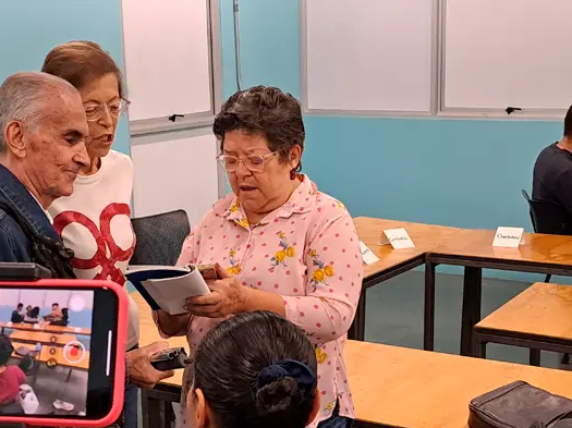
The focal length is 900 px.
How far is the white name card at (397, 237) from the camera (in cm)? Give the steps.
Edge pixels: (383, 231), (414, 246)
True size: about 17.5 cm
Apparent size = sqrt((414 - 383)^2 + (246 - 231)^2) = 34 px
Depth = focal length * true size / apparent size = 900 * 17.5 / 34 = 463.2 cm
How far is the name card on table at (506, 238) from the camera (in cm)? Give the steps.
Edge pixels: (493, 237), (523, 237)
True size: about 15.1 cm
Apparent size = 523 - 493 = 30 px
Depth = focal length * true size / apparent size = 900 * 15.1 / 30 = 453.0 cm
